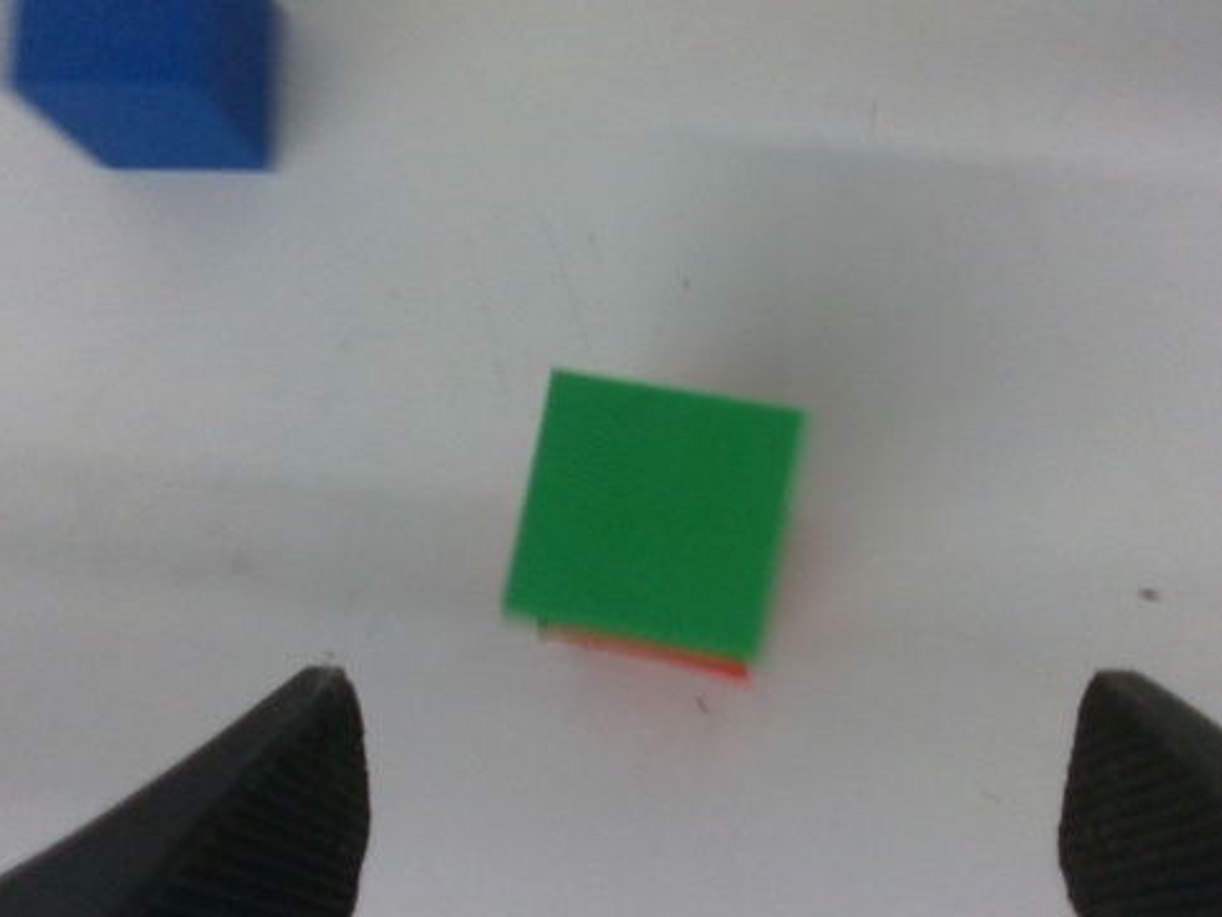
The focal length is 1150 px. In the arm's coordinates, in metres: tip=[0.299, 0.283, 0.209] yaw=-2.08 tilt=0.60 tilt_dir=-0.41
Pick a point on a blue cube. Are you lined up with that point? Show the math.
Blue cube: pixel (148, 72)
Where the gripper would land if it went straight down: (726, 749)
Offset right in the picture ≈ -0.139 m
Offset up in the picture ≈ 0.161 m
Picture right, in the arm's axes = (cos(yaw), sin(yaw)) = (cos(-2.08), sin(-2.08)) = (-0.487, -0.873)
Picture up, in the arm's axes = (-sin(yaw), cos(yaw)) = (0.873, -0.487)
Move = offset right * picture right + offset up * picture up = -0.139 * (-0.487, -0.873) + 0.161 * (0.873, -0.487) = (0.208, 0.043) m
Goal = tip + move = (0.299, 0.283) + (0.208, 0.043) = (0.507, 0.326) m
Length of the move = sqrt(0.208^2 + 0.043^2) = 0.212 m
Lined up (within 0.02 m)? 0.212 >= 0.02, so no
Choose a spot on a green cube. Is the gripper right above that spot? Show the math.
Green cube: pixel (653, 526)
Where the gripper would land if it went straight down: (726, 749)
Offset right in the picture ≈ -0.013 m
Offset up in the picture ≈ 0.041 m
Picture right, in the arm's axes = (cos(yaw), sin(yaw)) = (cos(-2.08), sin(-2.08)) = (-0.487, -0.873)
Picture up, in the arm's axes = (-sin(yaw), cos(yaw)) = (0.873, -0.487)
Move = offset right * picture right + offset up * picture up = -0.013 * (-0.487, -0.873) + 0.041 * (0.873, -0.487) = (0.042, -0.009) m
Goal = tip + move = (0.299, 0.283) + (0.042, -0.009) = (0.341, 0.274) m
Length of the move = sqrt(0.042^2 + (-0.009)^2) = 0.043 m
Lined up (within 0.02 m)? 0.043 >= 0.02, so no
